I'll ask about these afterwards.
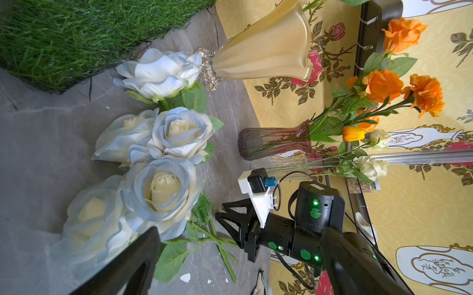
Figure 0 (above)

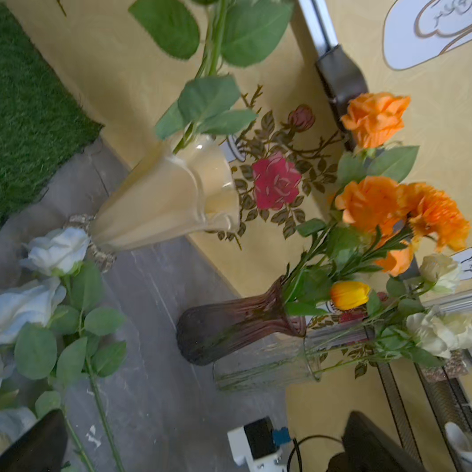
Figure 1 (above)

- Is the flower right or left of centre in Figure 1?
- Right.
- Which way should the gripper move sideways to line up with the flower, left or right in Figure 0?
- Right.
